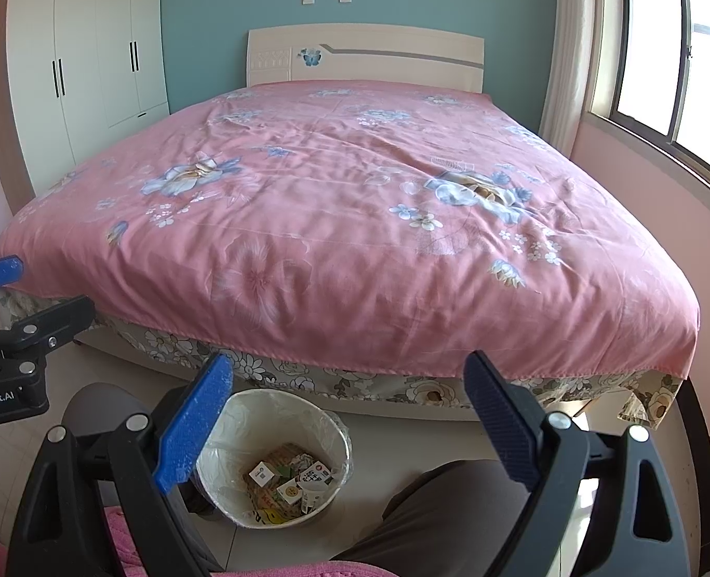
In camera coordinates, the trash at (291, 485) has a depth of 562 millimetres.
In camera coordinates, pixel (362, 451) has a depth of 703 millimetres.
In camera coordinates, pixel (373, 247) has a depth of 406 millimetres.
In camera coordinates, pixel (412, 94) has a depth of 1577 millimetres.
